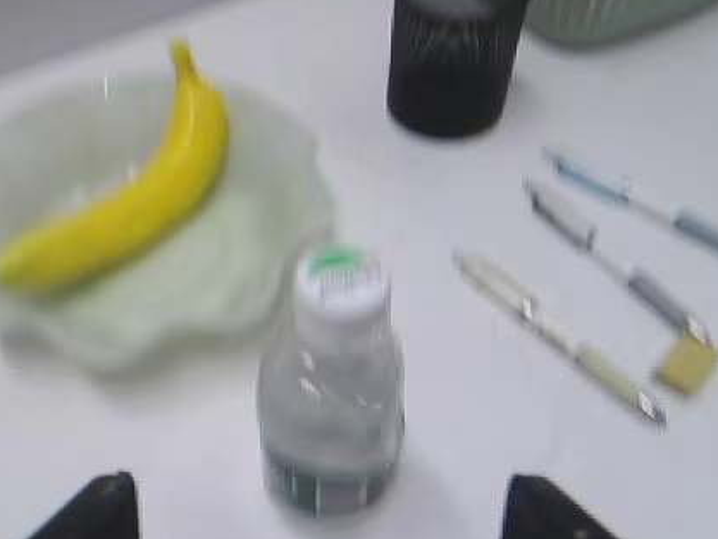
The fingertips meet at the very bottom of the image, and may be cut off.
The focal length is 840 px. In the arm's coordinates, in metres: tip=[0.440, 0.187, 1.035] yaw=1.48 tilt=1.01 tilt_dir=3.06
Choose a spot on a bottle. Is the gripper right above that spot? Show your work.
Bottle: at (333, 384)
Spot straight below the gripper: below the picture
Error right in the picture ~ 0.007 m
Error up in the picture ~ 0.108 m
Picture right, in the arm's axes = (cos(yaw), sin(yaw)) = (cos(1.48), sin(1.48)) = (0.091, 0.996)
Picture up, in the arm's axes = (-sin(yaw), cos(yaw)) = (-0.996, 0.091)
Move = error right * picture right + error up * picture up = 0.007 * (0.091, 0.996) + 0.108 * (-0.996, 0.091) = (-0.107, 0.017) m
Target = tip + move = (0.440, 0.187) + (-0.107, 0.017) = (0.333, 0.204) m
Length of the move = sqrt((-0.107)**2 + 0.017**2) = 0.108 m
Lined up (within 0.02 m)? 0.108 >= 0.02, so no
